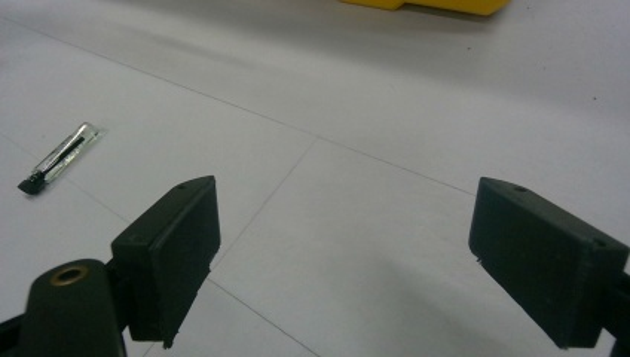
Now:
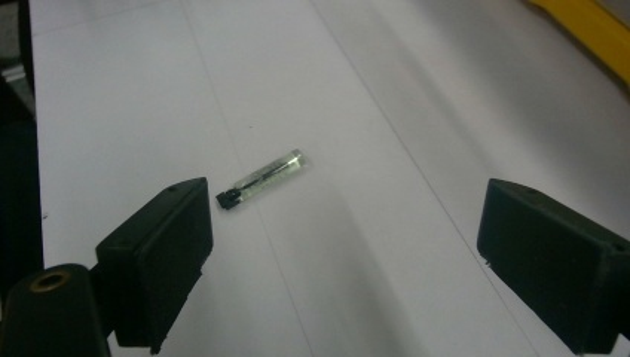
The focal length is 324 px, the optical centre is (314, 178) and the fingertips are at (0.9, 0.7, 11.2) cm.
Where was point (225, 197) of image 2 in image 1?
[28, 182]
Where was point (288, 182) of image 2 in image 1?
[89, 149]
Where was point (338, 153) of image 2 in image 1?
[125, 113]
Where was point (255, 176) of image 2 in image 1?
[54, 157]
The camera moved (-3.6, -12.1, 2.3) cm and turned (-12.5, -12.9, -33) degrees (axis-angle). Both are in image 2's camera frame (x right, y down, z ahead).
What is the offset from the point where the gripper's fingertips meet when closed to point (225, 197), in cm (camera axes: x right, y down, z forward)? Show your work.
Same point in image 1: (28, 182)
Lens distortion: small
Without the rotation = (28, 182) rotated by (12.5, 12.9, 33) degrees = (178, -8)
Disparity in y = -8 − 197 = -205 px
Pixels from centre = -8 − 178 = -186 px
Depth = (focal length × move down − pixels from centre × move ahead) ÷ disparity = (324 × (-12.1) − (-186) × 2.3) ÷ (-205) = (-3920.4 − (-427.8)) ÷ (-205) = -3492.6 ÷ (-205) = 17.0 cm
Right of the camera = (x − centre x) × depth ÷ focal length = (225 − 314) × 17.0 ÷ 324 = -4.7 cm
Down from the camera = (y − centre y) × depth ÷ focal length = (197 − 178) × 17.0 ÷ 324 = 1.0 cm
Offset = (right, down, depth) − fingertips = (-4.7, 1.0, 17.0) − (0.9, 0.7, 11.2) = (-5.6, 0.3, 5.8) cm
Is that point where the fingertips would close? no
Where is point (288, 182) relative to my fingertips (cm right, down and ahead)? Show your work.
Same point in image 1: (89, 149)
Lens distortion: small
Without the rotation = (89, 149) rotated by (12.5, 12.9, 33) degrees = (235, -11)
Disparity in y = -11 − 182 = -193 px
Pixels from centre = -11 − 178 = -189 px
Depth = (focal length × move down − pixels from centre × move ahead) ÷ disparity = (324 × (-12.1) − (-189) × 2.3) ÷ (-193) = (-3920.4 − (-434.7)) ÷ (-193) = -3485.7 ÷ (-193) = 18.1 cm
Right of the camera = (x − centre x) × depth ÷ focal length = (288 − 314) × 18.1 ÷ 324 = -1.5 cm
Down from the camera = (y − centre y) × depth ÷ focal length = (182 − 178) × 18.1 ÷ 324 = 0.2 cm
Offset = (right, down, depth) − fingertips = (-1.5, 0.2, 18.1) − (0.9, 0.7, 11.2) = (-2.4, -0.5, 6.9) cm
Is that point where the fingertips would close? no
